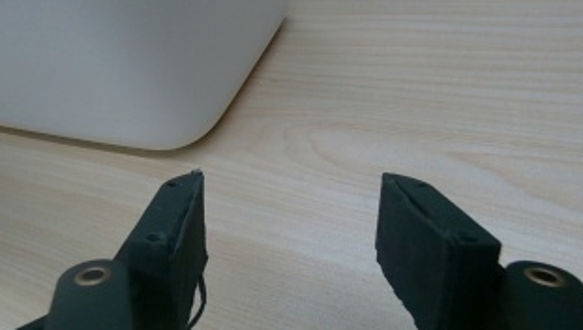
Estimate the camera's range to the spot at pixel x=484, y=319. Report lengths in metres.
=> 0.075 m
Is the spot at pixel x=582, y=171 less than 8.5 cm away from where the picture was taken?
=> nope
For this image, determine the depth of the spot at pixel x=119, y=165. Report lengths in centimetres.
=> 22.4 cm
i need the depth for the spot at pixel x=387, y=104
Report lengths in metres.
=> 0.224 m
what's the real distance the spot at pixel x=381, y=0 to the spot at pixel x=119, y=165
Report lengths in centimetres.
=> 21.1 cm
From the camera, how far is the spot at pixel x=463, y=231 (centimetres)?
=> 7.5 cm
